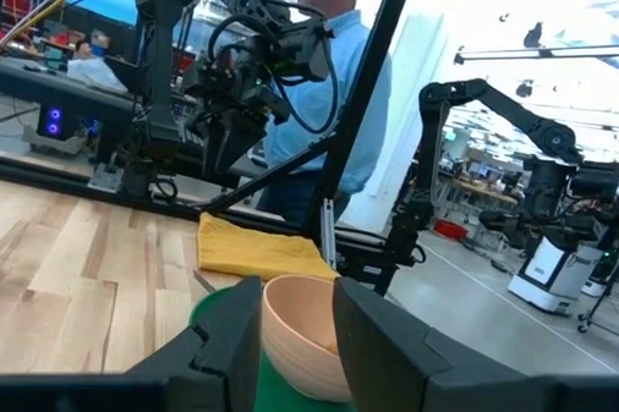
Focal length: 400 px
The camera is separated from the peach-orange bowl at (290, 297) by 417 mm.
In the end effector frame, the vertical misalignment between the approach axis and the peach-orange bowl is 159 mm down.
